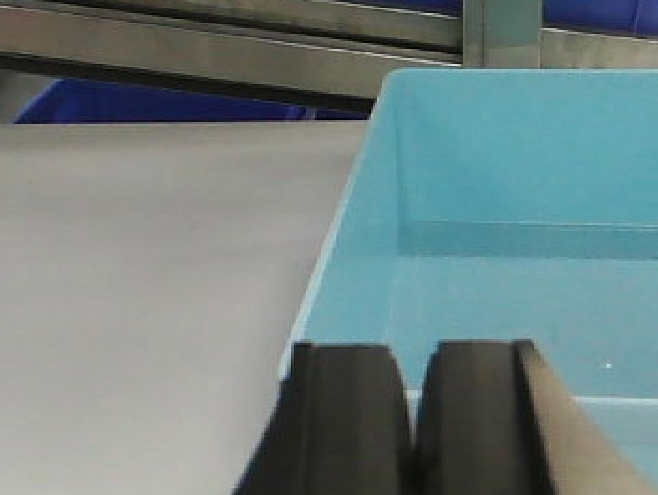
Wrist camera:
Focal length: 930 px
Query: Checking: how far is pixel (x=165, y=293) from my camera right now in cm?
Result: 54.6 cm
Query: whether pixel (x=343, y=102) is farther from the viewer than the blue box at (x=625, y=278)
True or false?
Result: true
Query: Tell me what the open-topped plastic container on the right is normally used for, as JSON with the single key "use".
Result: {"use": "holding or storing items"}
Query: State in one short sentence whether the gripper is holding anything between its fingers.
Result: The gripper isn't holding anything that can be seen.
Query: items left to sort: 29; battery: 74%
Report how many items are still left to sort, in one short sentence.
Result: There are 29 items left to sort.
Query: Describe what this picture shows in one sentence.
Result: Two dark gripper fingers are in front of a light blue plastic bin on a pale grey surface, with metal bars and darker blue objects behind.
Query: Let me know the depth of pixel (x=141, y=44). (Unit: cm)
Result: 79.6 cm
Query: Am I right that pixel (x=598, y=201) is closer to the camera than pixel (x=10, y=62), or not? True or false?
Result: true
